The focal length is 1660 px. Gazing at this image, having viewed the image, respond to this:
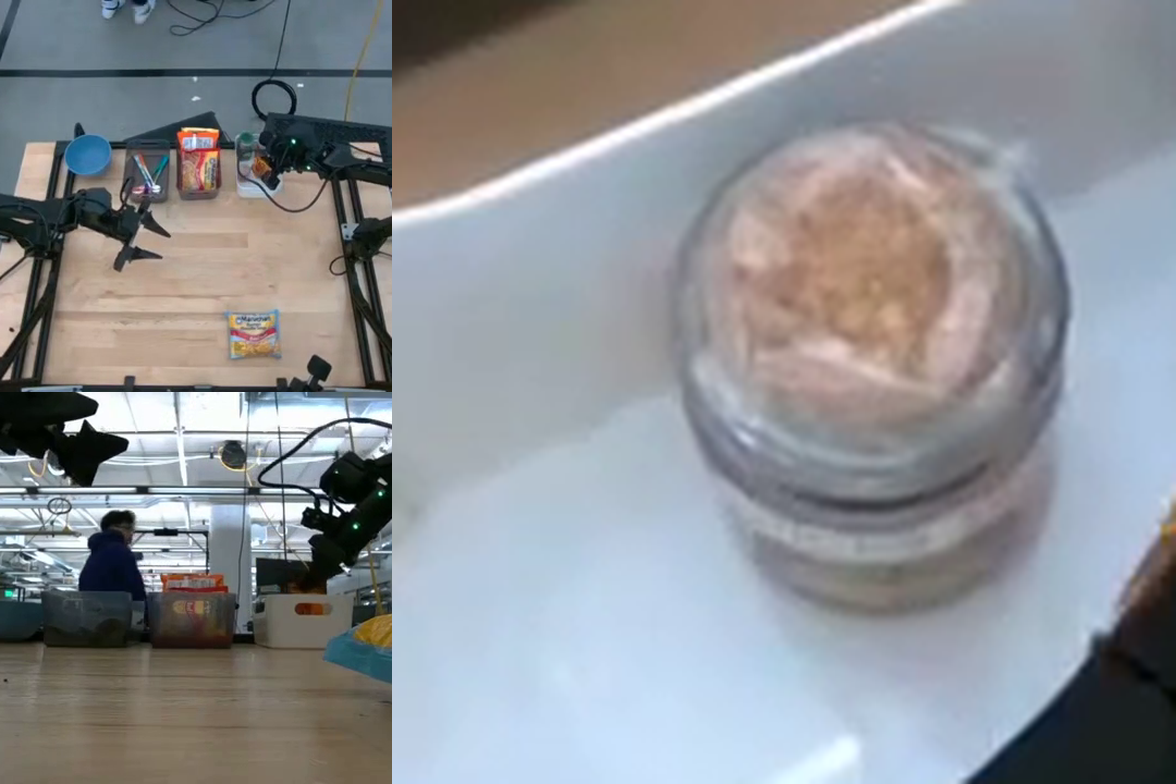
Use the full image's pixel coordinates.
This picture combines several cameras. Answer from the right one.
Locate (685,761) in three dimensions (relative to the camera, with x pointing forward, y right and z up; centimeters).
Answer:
(20.2, -1.0, -4.2)

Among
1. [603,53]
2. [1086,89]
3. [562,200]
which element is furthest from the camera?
[603,53]

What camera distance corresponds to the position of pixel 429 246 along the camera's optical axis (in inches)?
6.72

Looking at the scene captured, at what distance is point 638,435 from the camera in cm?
21.7

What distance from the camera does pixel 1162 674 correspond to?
0.07m

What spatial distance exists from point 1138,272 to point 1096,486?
0.100 ft

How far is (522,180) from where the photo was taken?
0.17 m

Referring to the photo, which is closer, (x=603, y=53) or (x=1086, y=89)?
(x=1086, y=89)

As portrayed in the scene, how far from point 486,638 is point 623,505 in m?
0.02

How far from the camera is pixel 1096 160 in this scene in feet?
0.71

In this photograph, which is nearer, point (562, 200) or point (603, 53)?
point (562, 200)

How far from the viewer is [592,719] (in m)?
0.20

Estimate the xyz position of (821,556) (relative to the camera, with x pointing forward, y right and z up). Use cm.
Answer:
(17.9, 0.5, -1.7)

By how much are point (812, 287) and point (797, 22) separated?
0.10 m

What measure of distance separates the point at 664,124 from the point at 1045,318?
43 millimetres

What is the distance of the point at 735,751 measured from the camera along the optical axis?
0.661 feet

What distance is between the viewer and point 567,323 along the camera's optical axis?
0.638ft
